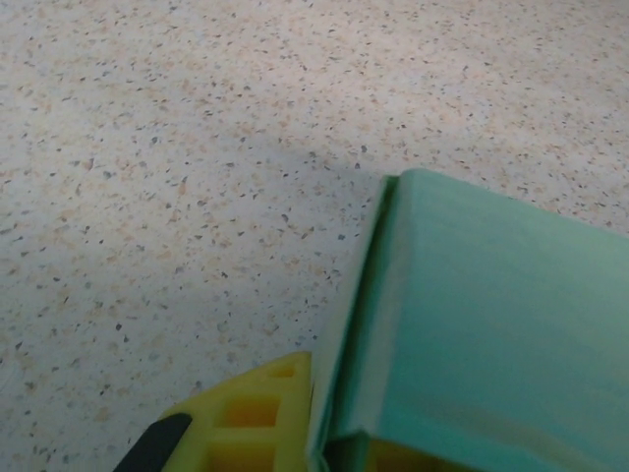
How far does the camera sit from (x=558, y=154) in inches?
8.47

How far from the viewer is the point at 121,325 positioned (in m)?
0.14

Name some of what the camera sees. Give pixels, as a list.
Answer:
- green panel [502,334]

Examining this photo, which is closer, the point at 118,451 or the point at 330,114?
the point at 118,451

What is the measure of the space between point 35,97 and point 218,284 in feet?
0.41

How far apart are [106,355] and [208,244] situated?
53 mm

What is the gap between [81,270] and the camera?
14.1cm

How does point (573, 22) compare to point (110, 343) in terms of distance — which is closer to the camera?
point (110, 343)

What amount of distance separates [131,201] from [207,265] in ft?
0.14

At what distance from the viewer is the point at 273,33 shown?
0.725ft

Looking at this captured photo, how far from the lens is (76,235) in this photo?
14.7 centimetres

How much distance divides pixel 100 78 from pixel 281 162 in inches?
3.87

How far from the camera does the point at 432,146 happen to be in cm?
20.1

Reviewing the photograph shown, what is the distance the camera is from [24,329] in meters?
0.13

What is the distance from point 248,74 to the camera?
20.2 cm

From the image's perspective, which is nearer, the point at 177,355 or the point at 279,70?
the point at 177,355

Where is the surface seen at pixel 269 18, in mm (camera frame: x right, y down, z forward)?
(-27, -130, 227)

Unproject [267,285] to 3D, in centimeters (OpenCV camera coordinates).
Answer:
(-1.8, 2.0, 15.1)
